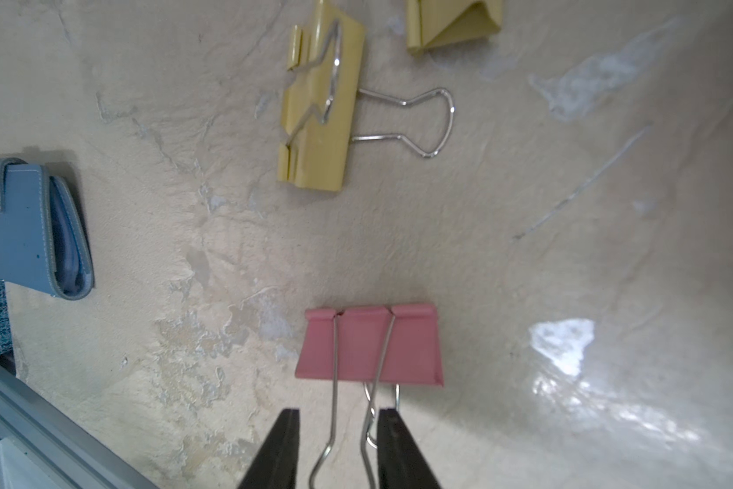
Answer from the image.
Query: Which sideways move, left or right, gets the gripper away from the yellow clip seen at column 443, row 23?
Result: left
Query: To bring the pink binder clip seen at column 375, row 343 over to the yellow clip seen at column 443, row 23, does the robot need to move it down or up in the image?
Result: up
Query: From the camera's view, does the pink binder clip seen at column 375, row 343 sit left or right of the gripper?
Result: right
